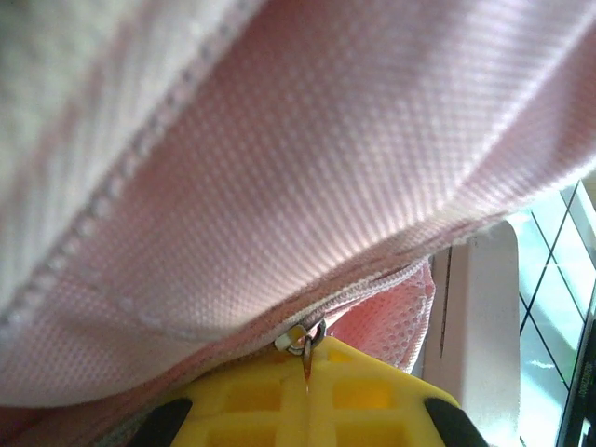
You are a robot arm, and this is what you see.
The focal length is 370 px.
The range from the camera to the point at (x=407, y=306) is 134 millimeters.
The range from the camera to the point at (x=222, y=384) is 69 millimeters.
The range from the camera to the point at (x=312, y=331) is 80 millimeters.
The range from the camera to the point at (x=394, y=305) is 135 millimeters.
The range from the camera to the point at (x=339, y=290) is 67 millimeters.
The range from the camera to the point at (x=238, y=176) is 49 millimeters.
